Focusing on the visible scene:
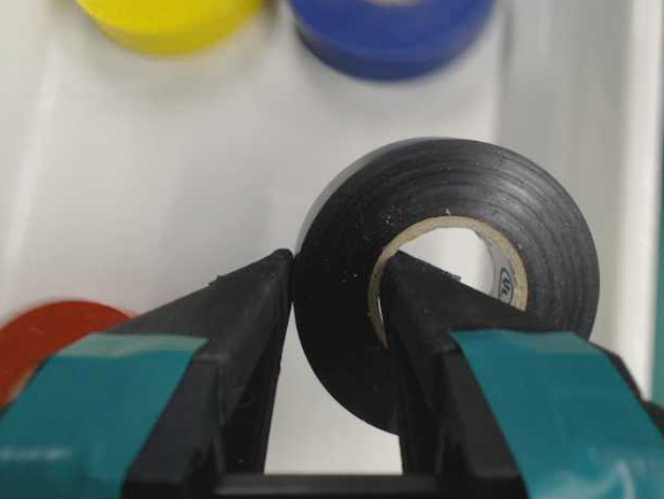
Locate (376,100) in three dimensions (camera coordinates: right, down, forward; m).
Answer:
(0.015, -0.050, 0.228)

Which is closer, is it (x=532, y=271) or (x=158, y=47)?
(x=532, y=271)

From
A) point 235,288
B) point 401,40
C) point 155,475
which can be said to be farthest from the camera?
point 401,40

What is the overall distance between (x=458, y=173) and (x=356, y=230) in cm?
2.3

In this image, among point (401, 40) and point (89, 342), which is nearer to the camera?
point (89, 342)

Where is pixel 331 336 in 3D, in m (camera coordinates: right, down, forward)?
(0.000, 0.018, 0.140)

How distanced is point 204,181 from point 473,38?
10.0 centimetres

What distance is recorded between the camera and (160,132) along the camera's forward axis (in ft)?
0.764

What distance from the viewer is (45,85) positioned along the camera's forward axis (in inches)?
9.41

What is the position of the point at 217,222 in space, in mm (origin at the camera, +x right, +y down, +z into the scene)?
(-38, -9, 224)

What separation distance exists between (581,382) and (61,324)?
171 millimetres

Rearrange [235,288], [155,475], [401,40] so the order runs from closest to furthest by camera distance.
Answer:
[155,475] < [235,288] < [401,40]

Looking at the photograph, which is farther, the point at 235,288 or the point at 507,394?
the point at 235,288

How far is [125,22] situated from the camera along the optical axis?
225mm

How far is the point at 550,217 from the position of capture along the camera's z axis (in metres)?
0.136

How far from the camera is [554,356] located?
8.4cm

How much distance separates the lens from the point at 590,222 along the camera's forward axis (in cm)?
17.9

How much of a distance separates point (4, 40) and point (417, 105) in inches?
5.50

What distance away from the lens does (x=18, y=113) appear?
0.759 ft

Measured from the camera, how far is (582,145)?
19.1 centimetres

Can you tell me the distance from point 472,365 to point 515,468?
0.019 metres

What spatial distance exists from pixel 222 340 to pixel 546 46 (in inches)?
6.47

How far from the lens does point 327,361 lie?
14.1 centimetres
